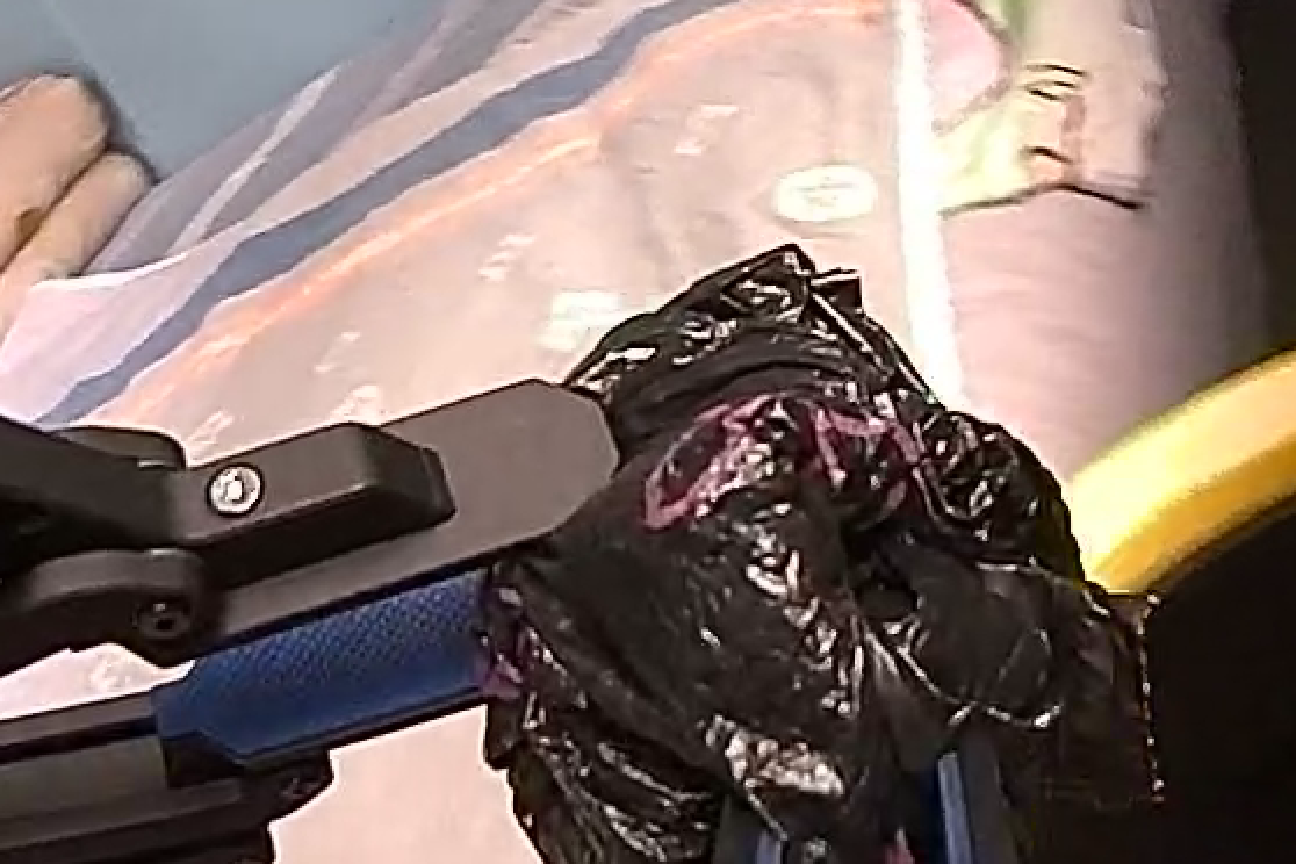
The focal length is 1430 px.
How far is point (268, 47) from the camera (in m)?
2.07
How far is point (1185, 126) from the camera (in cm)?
68.2
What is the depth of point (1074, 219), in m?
0.61
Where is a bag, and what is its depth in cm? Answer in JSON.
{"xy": [783, 639], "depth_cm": 12.9}
